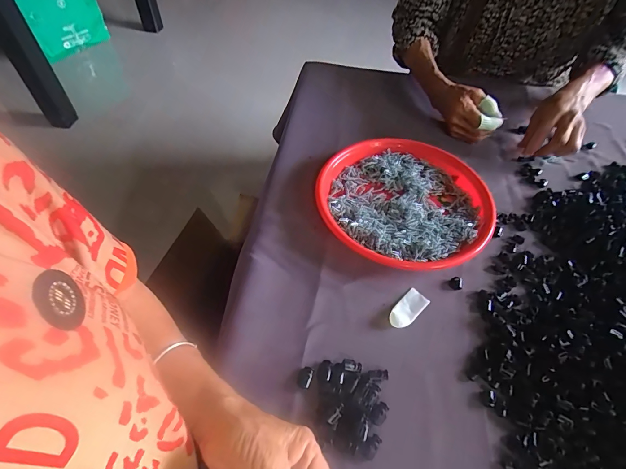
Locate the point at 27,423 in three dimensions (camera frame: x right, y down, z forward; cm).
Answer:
(-13.4, 8.9, 16.8)

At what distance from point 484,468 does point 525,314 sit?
6.69 inches

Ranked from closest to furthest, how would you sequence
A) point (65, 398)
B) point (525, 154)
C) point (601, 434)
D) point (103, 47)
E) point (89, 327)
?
point (65, 398) → point (89, 327) → point (601, 434) → point (525, 154) → point (103, 47)

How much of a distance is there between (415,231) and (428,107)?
31.6cm

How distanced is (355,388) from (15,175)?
12.48 inches

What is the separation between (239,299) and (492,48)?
68.0cm

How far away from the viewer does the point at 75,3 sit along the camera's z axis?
1.585m

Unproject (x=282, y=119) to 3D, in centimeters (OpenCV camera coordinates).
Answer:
(-7.1, -27.6, 84.1)

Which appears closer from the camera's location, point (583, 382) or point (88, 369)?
point (88, 369)

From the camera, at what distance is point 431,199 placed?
50.4 cm

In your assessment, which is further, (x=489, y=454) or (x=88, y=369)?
(x=489, y=454)

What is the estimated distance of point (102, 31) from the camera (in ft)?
5.418

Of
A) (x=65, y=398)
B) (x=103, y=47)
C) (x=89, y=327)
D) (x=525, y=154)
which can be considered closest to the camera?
(x=65, y=398)

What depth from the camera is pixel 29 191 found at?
0.739ft

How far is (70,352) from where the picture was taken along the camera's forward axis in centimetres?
19.5

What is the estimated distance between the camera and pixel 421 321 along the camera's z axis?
0.397 metres

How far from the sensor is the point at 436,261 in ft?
1.391

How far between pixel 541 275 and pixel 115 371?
0.454 m

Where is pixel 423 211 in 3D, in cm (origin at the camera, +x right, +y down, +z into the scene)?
(15.2, -3.1, 48.1)

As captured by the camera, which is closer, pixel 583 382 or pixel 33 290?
pixel 33 290

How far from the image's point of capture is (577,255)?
0.437 metres

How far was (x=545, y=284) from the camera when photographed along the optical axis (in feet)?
1.378

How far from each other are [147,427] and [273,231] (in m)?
0.273
